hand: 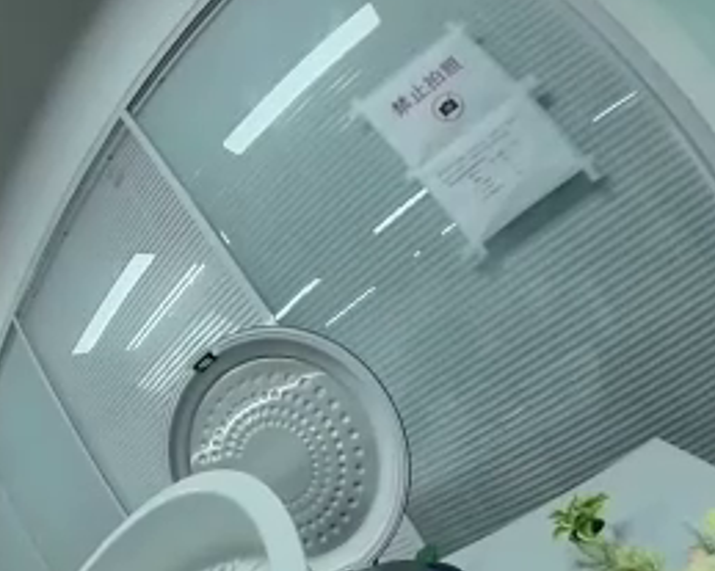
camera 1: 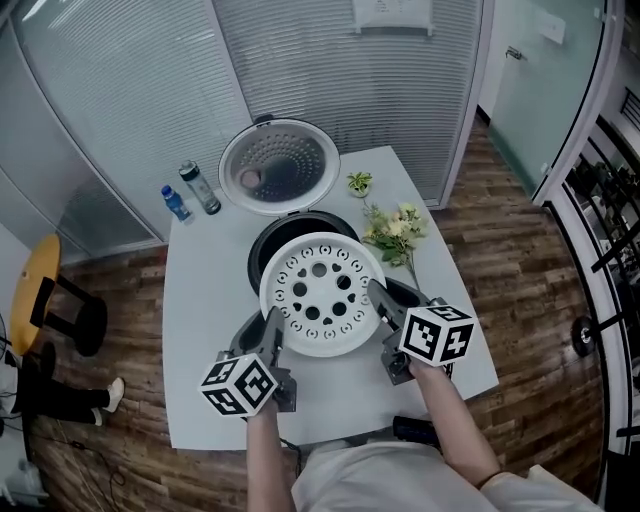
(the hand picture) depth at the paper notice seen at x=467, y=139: 1010 mm
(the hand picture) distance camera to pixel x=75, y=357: 1480 mm
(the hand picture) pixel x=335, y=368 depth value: 373 mm
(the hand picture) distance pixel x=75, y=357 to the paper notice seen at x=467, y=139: 1576 mm
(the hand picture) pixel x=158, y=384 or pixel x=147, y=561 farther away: pixel x=158, y=384
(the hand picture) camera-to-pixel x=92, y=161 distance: 1435 mm
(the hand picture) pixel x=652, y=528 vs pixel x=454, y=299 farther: pixel x=454, y=299
